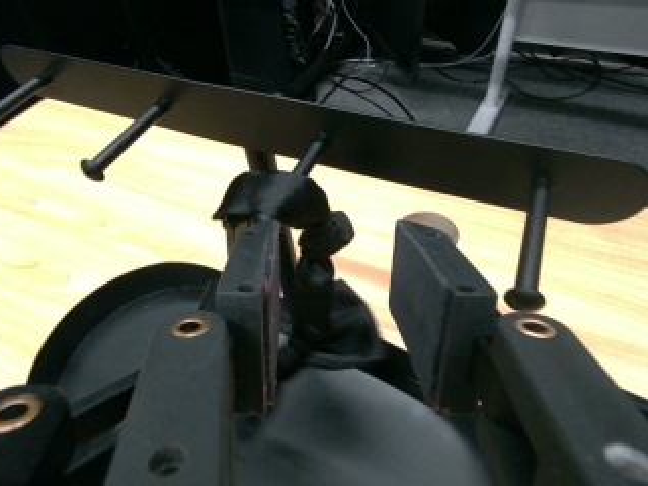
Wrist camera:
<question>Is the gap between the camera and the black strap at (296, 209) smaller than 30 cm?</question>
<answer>Yes.</answer>
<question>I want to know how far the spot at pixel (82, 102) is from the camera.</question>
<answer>18.7 cm.</answer>
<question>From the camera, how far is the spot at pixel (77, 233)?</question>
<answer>39.5 cm.</answer>
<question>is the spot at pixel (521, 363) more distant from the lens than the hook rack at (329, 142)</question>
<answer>No.</answer>
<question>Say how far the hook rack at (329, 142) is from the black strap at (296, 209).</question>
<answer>3.0 cm.</answer>
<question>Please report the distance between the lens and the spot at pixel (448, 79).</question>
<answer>173.1 cm.</answer>
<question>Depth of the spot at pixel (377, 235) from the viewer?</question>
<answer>36.1 cm.</answer>
